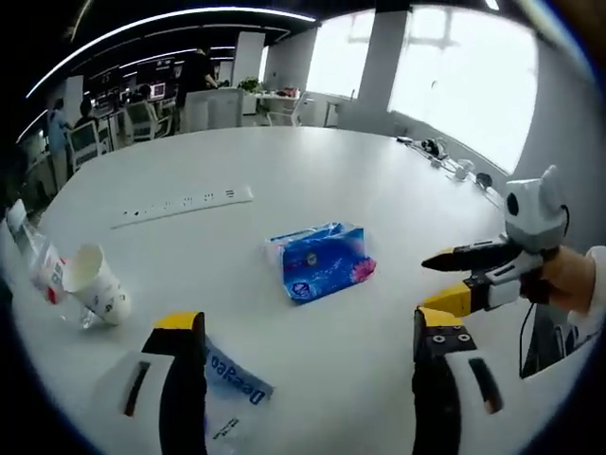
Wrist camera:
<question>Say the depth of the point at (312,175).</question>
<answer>Maybe 47.3 centimeters.</answer>
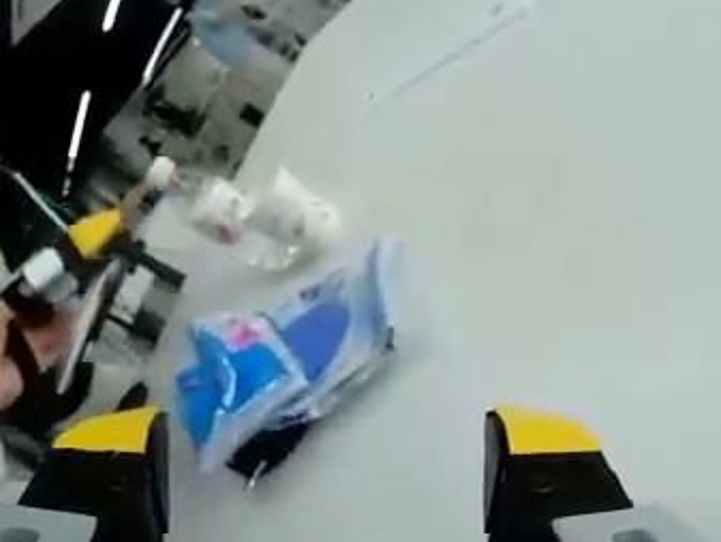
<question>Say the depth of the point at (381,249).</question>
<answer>Maybe 32.0 centimeters.</answer>
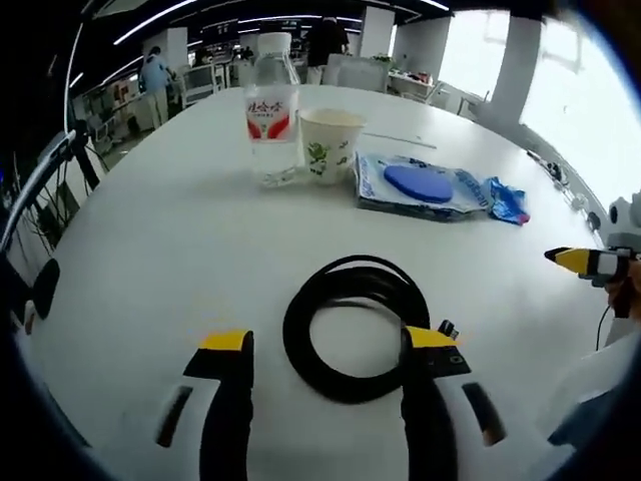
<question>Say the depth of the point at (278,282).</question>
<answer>Maybe 16.5 centimeters.</answer>
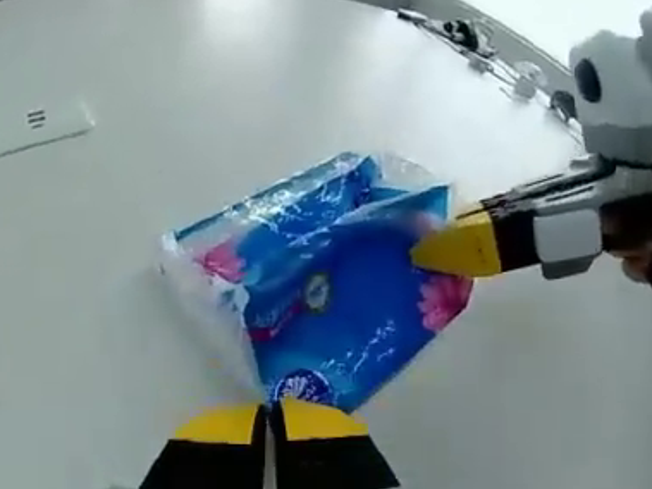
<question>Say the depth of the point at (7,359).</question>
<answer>Maybe 9.9 centimeters.</answer>
